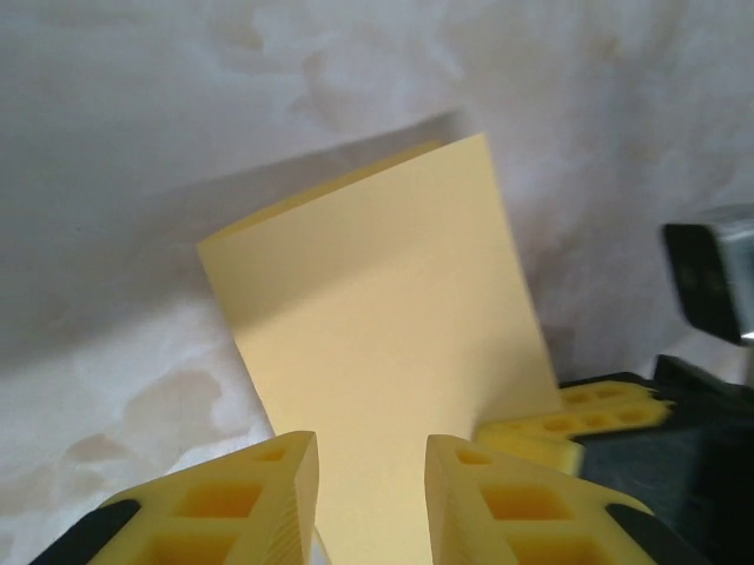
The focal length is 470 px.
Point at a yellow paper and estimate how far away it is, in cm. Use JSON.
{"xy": [375, 303], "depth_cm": 14.5}
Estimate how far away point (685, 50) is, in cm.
21.6
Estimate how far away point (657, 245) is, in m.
0.227
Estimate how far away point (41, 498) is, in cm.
11.6
